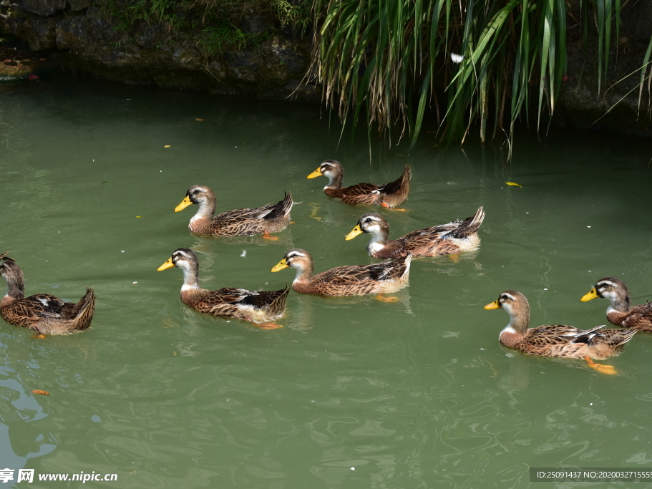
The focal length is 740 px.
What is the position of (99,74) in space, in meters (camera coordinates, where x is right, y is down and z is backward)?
(-4.37, -3.27, -14.29)

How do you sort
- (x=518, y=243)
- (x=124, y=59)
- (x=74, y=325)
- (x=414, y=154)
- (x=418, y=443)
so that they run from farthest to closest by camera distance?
(x=124, y=59)
(x=414, y=154)
(x=518, y=243)
(x=74, y=325)
(x=418, y=443)

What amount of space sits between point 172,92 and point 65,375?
9.08 metres

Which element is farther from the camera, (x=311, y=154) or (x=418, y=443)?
(x=311, y=154)

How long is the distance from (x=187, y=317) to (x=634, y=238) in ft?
14.8

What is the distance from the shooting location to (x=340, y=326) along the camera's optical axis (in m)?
6.03

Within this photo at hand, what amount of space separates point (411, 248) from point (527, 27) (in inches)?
111

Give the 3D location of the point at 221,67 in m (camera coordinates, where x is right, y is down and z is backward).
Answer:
(-1.83, -3.10, -12.97)

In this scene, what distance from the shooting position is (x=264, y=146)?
10.6m

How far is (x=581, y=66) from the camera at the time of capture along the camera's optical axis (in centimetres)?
1037

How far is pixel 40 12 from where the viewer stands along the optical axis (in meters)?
14.3

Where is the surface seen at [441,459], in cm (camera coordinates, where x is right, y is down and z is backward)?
(71, 132, -455)

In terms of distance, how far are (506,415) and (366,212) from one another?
4136 millimetres

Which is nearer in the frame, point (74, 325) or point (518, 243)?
point (74, 325)

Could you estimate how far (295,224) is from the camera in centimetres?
821

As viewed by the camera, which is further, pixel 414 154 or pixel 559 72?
pixel 414 154

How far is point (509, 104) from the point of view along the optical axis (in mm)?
10266

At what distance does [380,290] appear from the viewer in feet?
21.6

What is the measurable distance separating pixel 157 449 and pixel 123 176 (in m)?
5.38

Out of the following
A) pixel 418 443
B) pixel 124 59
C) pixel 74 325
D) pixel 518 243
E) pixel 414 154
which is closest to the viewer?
pixel 418 443

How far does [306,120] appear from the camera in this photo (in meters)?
11.8

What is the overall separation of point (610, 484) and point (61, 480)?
3232 millimetres

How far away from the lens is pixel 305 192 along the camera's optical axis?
357 inches
